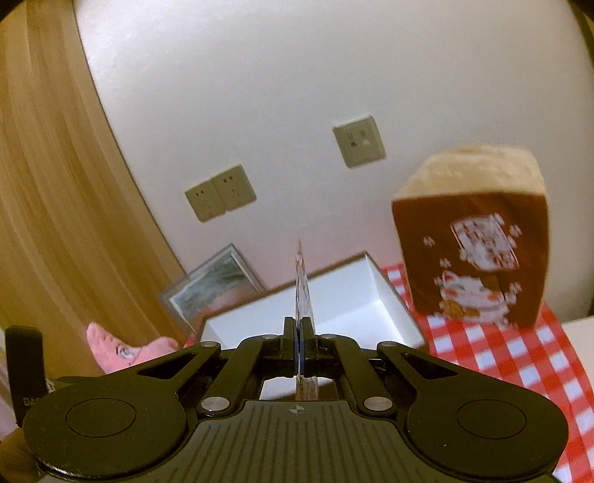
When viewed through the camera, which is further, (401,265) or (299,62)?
(401,265)

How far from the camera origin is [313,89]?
0.477 metres

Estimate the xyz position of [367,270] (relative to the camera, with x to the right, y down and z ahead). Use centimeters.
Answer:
(13.1, 2.5, 50.6)

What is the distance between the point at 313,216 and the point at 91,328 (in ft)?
1.743

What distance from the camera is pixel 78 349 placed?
1.297ft

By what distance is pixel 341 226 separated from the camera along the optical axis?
61.2 cm

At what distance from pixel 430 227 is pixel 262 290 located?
17.25 inches

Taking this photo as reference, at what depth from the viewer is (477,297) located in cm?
35.1

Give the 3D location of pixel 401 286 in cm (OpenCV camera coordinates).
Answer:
(21.7, 6.2, 54.9)

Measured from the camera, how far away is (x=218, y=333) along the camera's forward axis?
54.2 centimetres

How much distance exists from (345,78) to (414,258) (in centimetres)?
36.2

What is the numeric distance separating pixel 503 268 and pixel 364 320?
28.0 centimetres

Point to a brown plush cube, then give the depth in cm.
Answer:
(472, 242), 31.7 cm

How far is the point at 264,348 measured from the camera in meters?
0.092

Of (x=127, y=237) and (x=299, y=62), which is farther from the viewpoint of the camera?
(x=127, y=237)

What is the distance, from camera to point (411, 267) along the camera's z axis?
414 mm

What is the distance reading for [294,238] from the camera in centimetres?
65.1

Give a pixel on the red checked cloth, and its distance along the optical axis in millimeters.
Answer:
(520, 356), 284 millimeters

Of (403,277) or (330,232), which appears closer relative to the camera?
(403,277)
